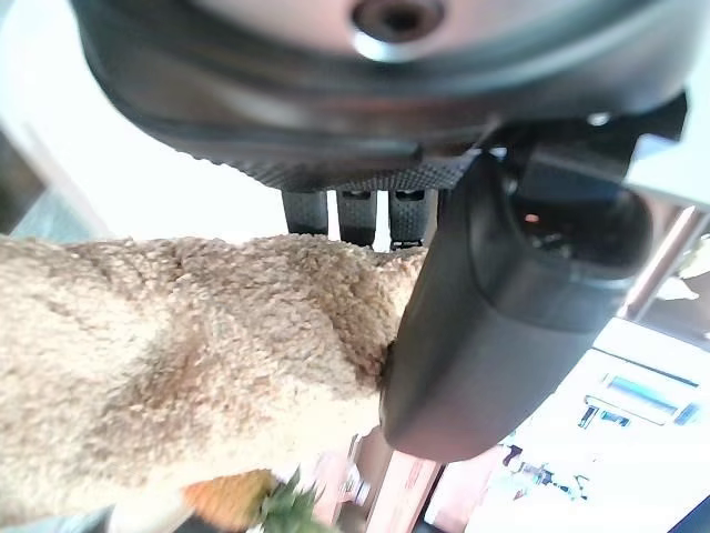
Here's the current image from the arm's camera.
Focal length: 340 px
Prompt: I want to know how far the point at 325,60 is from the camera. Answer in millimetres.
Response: 45 mm

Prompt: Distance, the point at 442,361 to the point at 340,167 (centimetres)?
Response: 5 cm

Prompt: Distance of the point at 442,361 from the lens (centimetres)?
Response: 7 cm

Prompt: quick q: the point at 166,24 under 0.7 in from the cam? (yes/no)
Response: No

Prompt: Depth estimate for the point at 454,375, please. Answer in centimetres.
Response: 7 cm

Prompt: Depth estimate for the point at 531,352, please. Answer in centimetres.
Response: 6 cm

